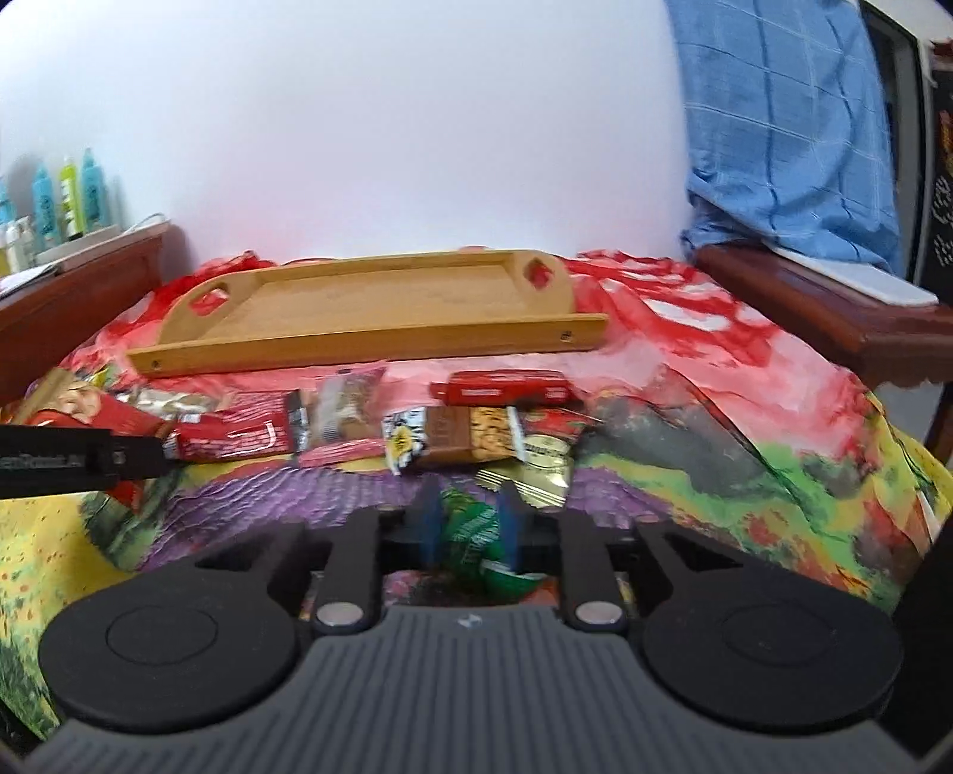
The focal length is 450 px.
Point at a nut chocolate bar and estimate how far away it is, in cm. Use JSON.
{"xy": [470, 440], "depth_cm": 20.8}
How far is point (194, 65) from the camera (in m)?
0.549
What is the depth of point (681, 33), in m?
0.494
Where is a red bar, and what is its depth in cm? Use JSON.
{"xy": [505, 385], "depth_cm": 24.5}
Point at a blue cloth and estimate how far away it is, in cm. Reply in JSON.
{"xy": [793, 118], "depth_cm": 51.2}
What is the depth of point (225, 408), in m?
0.249
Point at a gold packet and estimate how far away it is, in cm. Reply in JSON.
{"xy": [545, 470], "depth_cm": 20.3}
